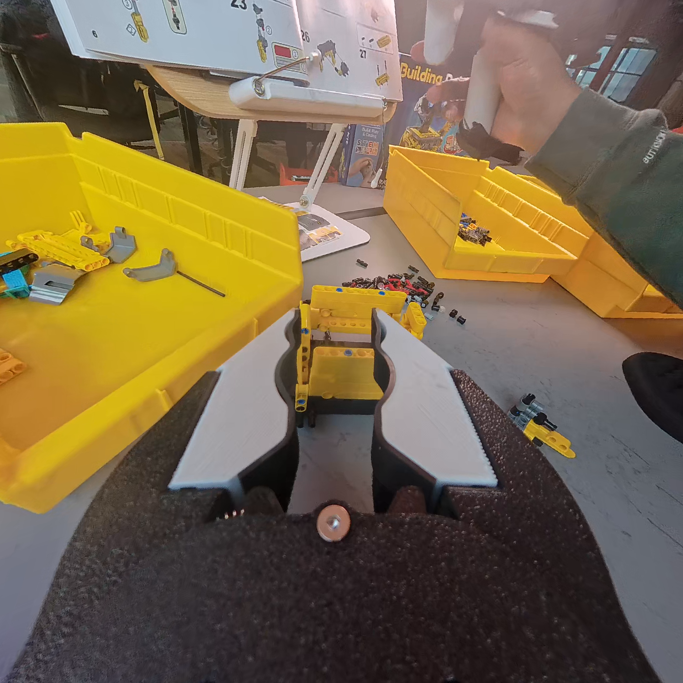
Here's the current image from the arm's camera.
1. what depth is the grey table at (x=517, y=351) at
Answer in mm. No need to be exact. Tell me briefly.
Roughly 310mm from the viewpoint.
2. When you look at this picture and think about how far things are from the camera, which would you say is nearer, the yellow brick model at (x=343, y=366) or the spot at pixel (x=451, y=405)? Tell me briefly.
That's the spot at pixel (x=451, y=405).
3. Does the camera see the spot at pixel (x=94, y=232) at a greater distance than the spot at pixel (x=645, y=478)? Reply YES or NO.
YES.
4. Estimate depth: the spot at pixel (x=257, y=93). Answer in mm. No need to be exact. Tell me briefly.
Roughly 233mm.
